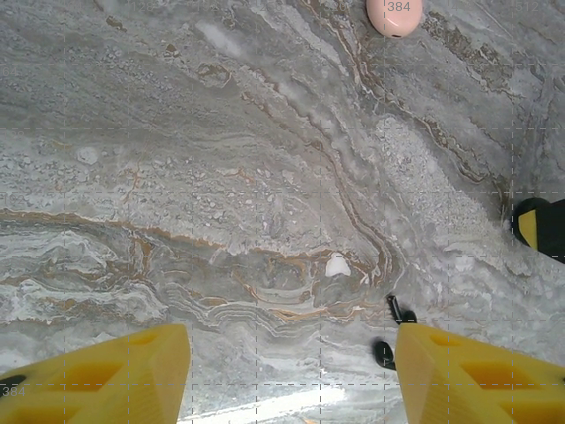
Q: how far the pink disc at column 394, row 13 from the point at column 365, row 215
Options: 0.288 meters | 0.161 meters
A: 0.161 meters
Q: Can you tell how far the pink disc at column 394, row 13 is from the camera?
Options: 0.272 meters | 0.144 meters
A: 0.272 meters
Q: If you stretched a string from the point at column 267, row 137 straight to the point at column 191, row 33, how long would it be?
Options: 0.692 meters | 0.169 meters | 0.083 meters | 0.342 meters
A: 0.083 meters
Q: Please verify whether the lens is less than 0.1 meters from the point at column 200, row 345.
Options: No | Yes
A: No
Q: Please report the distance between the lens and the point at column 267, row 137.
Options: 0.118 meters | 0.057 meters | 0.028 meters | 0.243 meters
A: 0.243 meters
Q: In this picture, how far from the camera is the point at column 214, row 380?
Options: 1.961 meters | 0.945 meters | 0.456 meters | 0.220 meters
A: 0.220 meters
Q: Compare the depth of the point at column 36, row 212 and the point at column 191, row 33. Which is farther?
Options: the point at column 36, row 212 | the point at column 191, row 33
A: the point at column 191, row 33
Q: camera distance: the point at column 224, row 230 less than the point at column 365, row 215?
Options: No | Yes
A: Yes
